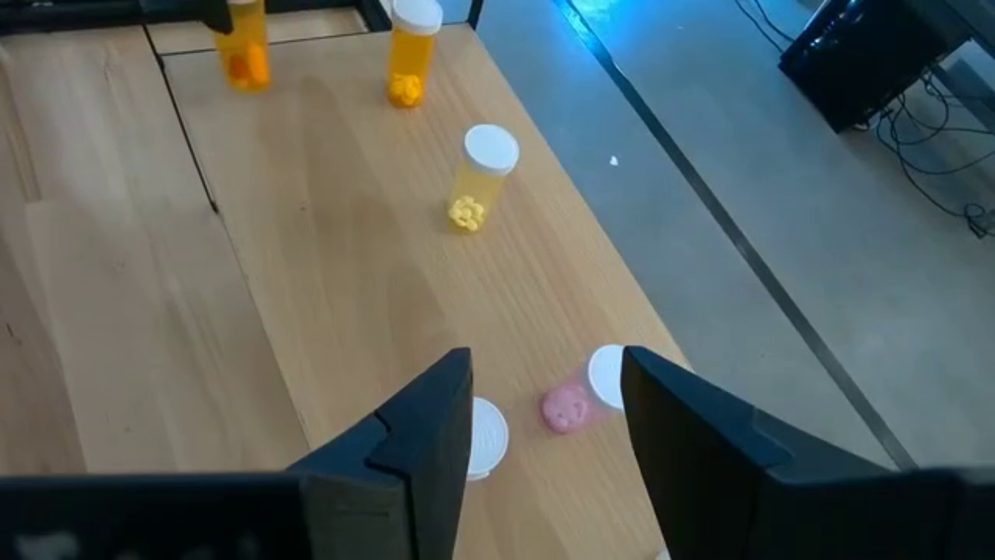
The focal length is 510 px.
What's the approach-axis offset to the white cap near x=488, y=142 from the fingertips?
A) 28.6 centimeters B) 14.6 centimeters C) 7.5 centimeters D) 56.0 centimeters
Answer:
B) 14.6 centimeters
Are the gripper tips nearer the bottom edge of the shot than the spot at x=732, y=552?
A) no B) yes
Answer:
A) no
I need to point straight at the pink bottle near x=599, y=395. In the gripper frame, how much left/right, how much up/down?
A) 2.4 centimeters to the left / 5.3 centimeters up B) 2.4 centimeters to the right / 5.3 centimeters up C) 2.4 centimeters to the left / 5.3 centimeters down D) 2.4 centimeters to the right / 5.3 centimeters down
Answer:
D) 2.4 centimeters to the right / 5.3 centimeters down
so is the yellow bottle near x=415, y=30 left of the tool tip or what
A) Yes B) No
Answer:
A) Yes
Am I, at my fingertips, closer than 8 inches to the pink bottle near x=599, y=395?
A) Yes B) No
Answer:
A) Yes
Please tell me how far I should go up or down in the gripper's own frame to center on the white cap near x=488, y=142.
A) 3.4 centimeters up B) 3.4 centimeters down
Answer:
A) 3.4 centimeters up
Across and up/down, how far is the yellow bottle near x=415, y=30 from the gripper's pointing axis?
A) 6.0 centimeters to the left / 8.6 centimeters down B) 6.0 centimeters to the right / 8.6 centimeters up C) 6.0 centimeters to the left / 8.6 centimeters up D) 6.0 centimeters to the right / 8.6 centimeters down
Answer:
C) 6.0 centimeters to the left / 8.6 centimeters up
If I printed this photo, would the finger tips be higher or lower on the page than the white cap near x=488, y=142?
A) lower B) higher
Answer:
A) lower
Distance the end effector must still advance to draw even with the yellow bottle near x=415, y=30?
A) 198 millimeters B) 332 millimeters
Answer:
A) 198 millimeters
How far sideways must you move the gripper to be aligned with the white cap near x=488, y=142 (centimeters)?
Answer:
2.0 centimeters to the left.
